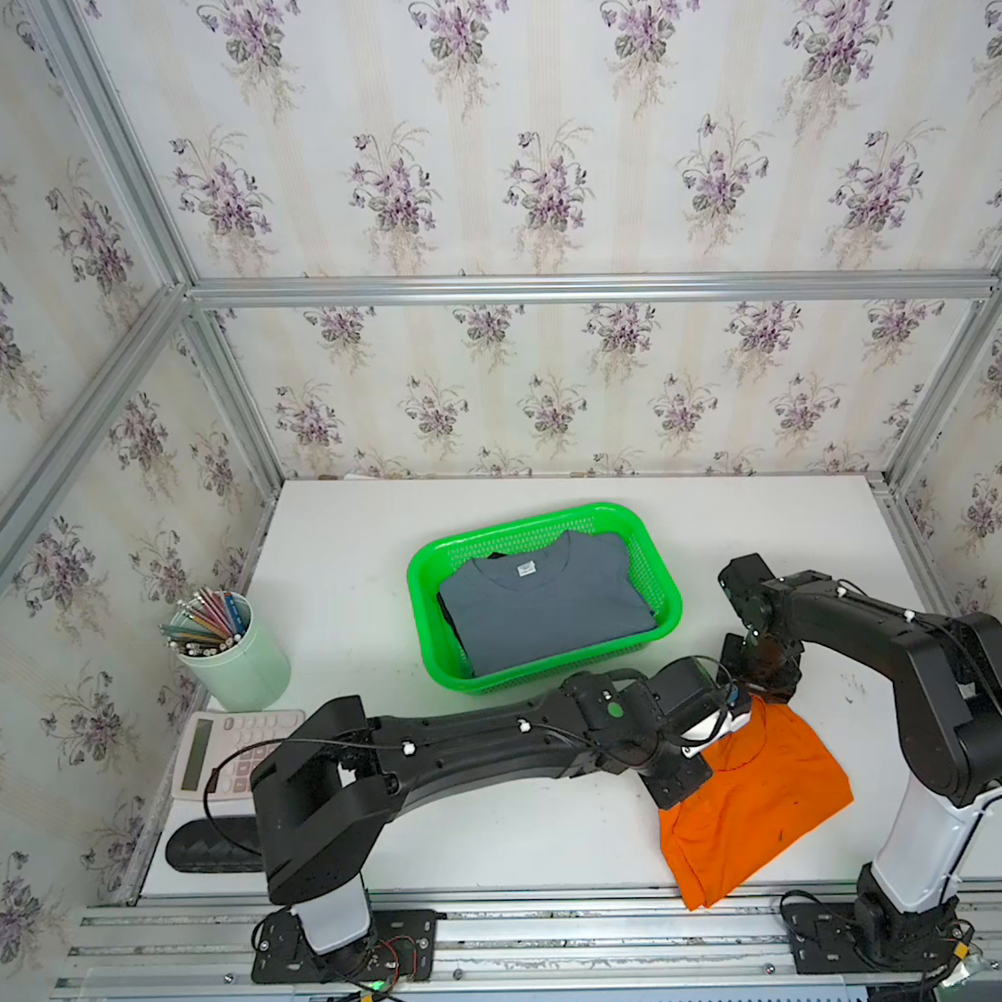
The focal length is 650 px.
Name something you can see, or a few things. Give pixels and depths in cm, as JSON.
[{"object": "coloured pencils bundle", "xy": [213, 622], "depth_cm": 88.3}, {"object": "pale green pencil cup", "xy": [218, 635], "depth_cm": 89.2}]
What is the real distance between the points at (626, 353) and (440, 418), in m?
0.35
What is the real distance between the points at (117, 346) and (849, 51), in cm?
97.0
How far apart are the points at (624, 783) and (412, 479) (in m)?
0.69
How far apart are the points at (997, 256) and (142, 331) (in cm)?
119.6
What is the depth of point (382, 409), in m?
1.16
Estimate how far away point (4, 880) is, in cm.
67.3
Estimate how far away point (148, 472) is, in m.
0.92
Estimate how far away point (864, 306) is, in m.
1.02
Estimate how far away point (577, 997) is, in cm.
72.3
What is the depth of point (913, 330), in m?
1.05
